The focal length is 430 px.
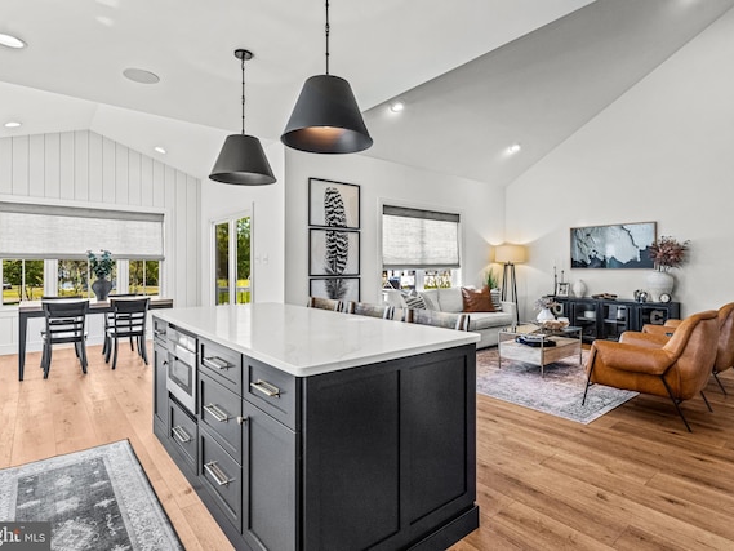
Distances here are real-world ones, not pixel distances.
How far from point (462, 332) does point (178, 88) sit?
9.96ft

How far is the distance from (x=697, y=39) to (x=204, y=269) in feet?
25.4

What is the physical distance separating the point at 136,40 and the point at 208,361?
7.10 feet

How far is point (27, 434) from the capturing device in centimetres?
312

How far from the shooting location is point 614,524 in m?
1.97

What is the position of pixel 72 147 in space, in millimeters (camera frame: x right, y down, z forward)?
(-4170, -1811, 6182)

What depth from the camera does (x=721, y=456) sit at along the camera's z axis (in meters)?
2.63

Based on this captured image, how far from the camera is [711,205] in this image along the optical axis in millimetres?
5411

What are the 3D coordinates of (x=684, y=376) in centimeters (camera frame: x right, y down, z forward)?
(226, 72, 302)

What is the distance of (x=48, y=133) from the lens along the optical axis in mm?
5978

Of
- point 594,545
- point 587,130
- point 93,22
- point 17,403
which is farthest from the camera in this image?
point 587,130

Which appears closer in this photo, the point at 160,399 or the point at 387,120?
the point at 160,399

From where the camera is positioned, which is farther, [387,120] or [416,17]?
[387,120]

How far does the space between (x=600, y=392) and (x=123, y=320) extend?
5280 millimetres

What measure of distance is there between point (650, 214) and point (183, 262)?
7.18 metres

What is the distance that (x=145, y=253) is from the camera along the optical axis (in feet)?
22.6

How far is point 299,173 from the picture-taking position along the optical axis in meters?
5.09

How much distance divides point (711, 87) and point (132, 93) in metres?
6.61

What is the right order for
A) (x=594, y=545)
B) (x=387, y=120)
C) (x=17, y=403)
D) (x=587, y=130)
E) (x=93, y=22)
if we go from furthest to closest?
(x=587, y=130)
(x=387, y=120)
(x=17, y=403)
(x=93, y=22)
(x=594, y=545)

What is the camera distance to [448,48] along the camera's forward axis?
296cm

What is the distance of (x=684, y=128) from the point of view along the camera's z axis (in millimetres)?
5613

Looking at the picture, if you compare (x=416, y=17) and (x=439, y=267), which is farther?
(x=439, y=267)

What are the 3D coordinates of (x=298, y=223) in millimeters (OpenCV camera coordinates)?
(-801, -606, 5077)
